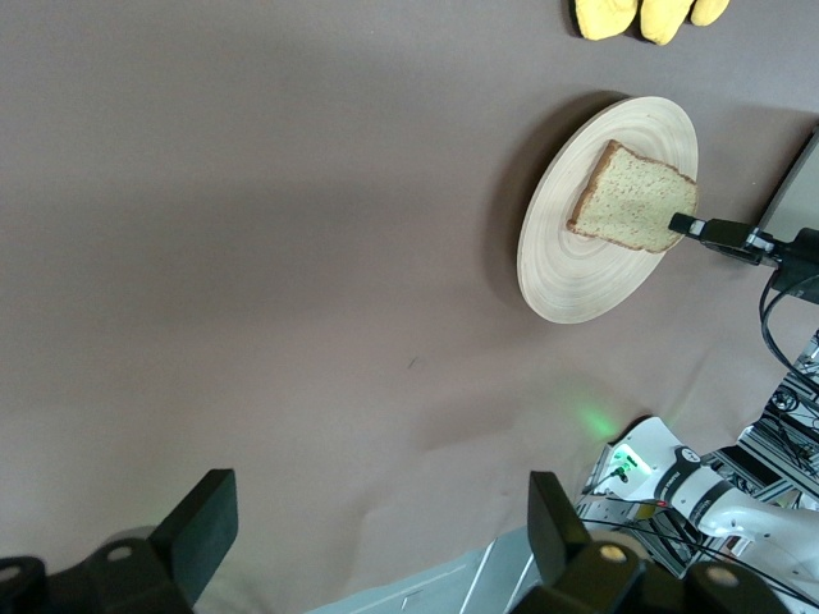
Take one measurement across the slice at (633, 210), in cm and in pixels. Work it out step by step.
Real size ≈ 11.2 cm
Edge pixels: (618, 244), (657, 161)
Size in pixels = √((657 − 618)² + (244 − 161)²) = 92 px
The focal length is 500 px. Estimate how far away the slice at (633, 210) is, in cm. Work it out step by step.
Depth = focal length × real size / size in pixels = 500 × 11.2 / 92 = 60.9 cm
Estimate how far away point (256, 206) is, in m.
0.441
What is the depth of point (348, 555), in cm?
80.3
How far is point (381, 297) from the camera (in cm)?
56.4
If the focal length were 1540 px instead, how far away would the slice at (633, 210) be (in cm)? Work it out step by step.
Depth = focal length × real size / size in pixels = 1540 × 11.2 / 92 = 187.5 cm
